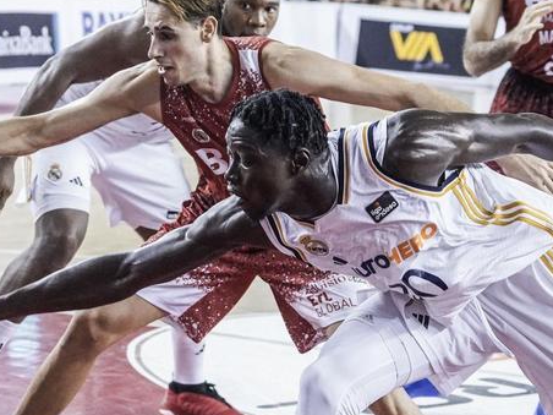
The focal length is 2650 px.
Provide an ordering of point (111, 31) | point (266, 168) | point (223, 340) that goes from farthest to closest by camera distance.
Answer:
point (223, 340) → point (111, 31) → point (266, 168)

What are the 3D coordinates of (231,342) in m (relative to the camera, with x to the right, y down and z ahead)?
(-0.22, 0.67, 13.15)

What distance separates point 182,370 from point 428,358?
11.7ft

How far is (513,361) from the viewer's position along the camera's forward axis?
12.8 meters

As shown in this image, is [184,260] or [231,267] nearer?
[184,260]

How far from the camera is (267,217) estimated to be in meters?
6.97

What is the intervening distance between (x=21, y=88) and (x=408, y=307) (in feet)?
96.7

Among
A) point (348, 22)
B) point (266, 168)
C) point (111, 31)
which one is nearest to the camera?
point (266, 168)

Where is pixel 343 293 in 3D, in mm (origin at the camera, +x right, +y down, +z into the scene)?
(222, 285, 8821)

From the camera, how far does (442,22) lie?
41580mm

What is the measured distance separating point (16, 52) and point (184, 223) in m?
28.4

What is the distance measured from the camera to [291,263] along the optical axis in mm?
8747

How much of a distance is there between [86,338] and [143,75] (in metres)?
0.88

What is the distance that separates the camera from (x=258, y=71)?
8.31 metres

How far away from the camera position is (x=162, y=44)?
8048mm

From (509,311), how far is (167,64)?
1380 mm

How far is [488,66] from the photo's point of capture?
10908 mm

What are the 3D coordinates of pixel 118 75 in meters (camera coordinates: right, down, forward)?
(-0.52, -0.43, 8.65)

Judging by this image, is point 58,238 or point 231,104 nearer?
point 231,104

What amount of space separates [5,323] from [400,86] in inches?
105

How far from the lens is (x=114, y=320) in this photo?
28.5 feet

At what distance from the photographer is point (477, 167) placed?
24.6ft

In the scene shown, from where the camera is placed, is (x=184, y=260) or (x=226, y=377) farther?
(x=226, y=377)
